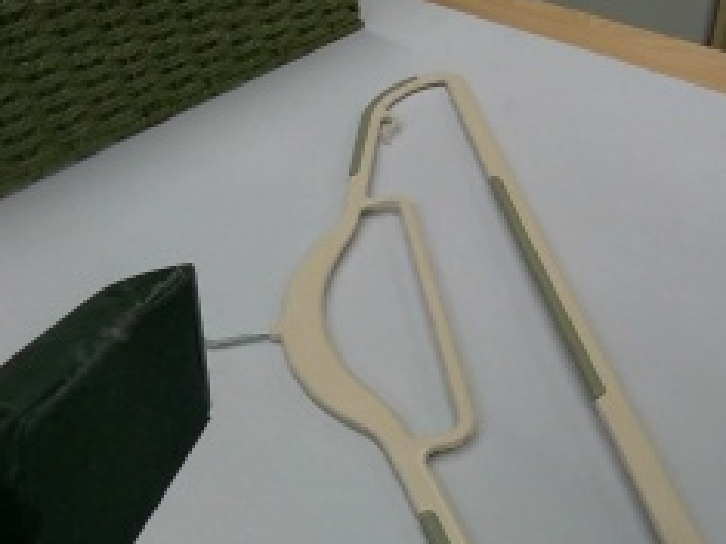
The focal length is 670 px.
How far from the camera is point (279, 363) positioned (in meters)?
0.294

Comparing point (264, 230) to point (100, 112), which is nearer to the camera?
point (264, 230)

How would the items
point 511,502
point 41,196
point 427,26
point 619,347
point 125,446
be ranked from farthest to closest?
point 427,26
point 41,196
point 619,347
point 511,502
point 125,446

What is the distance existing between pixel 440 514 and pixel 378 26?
1.346 ft

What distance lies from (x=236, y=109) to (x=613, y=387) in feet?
1.035

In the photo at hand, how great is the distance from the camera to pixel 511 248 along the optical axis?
32.4 cm

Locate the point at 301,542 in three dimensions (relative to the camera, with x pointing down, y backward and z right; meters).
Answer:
(0.091, -0.235, -0.020)

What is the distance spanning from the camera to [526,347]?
27.9 cm

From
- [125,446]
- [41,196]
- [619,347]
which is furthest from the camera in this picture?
[41,196]

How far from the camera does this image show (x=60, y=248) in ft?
1.234

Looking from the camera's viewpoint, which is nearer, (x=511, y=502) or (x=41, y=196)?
(x=511, y=502)

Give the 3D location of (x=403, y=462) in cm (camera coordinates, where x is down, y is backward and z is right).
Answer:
(6.9, -24.7, 1.5)

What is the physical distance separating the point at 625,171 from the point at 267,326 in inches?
8.19

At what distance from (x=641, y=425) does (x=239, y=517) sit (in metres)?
0.150

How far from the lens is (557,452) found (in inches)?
9.51

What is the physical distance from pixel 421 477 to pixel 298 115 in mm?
275

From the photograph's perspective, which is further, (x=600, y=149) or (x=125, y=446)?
(x=600, y=149)

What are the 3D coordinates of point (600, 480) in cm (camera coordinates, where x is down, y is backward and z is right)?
(7.4, -23.1, 8.4)

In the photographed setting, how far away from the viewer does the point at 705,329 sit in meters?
0.269

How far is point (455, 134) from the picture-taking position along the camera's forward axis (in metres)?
0.404

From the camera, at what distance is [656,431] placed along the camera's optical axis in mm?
241

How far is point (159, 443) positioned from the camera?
0.082m

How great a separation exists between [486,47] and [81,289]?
315mm
